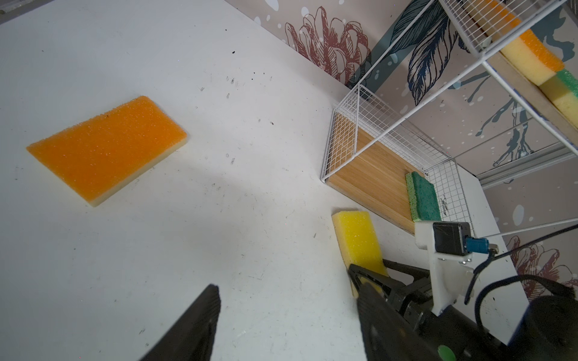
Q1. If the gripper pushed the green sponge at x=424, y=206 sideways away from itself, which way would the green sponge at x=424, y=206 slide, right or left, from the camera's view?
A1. right

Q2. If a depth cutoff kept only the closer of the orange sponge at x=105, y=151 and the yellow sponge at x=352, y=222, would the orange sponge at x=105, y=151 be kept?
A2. yes

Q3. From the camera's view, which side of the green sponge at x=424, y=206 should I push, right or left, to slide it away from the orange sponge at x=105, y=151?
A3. left

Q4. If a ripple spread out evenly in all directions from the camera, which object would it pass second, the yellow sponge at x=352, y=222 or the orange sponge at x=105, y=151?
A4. the yellow sponge

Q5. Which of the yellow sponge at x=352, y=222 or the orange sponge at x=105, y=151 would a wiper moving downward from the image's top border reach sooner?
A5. the orange sponge

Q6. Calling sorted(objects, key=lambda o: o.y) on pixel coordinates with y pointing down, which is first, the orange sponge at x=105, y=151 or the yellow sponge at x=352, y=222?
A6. the orange sponge

